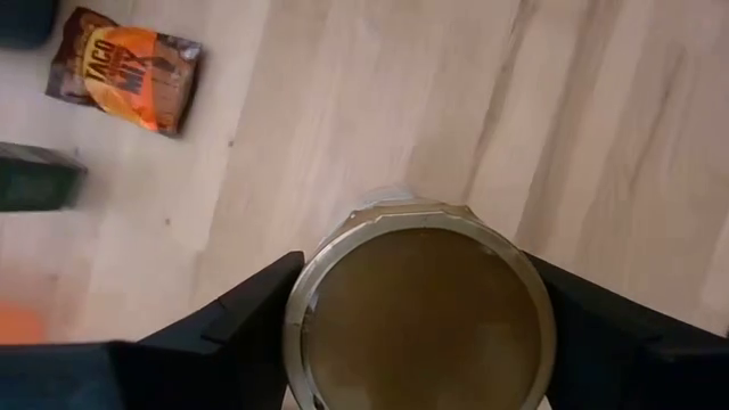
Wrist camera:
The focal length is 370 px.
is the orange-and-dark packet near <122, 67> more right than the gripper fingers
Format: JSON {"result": false}
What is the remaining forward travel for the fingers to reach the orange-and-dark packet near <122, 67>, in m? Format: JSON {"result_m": 0.212}
